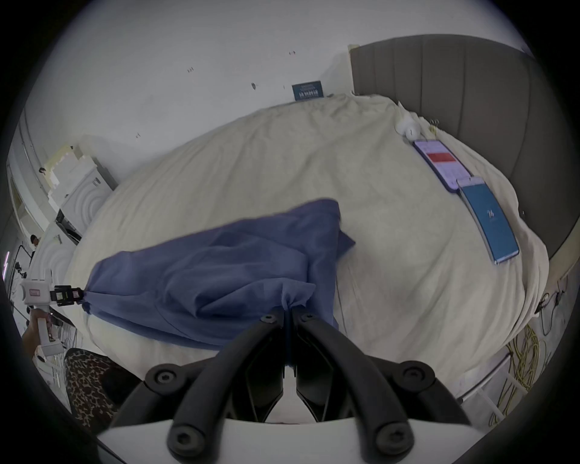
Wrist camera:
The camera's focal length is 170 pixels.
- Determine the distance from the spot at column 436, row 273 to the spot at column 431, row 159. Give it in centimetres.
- 23.6 cm
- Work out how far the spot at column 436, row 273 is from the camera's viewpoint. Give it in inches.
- 5.3 in
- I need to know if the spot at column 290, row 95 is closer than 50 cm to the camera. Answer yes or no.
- no
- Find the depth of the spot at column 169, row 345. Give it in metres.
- 0.156 m
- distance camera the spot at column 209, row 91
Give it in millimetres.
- 742 mm
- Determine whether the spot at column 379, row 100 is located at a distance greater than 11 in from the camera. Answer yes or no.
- yes
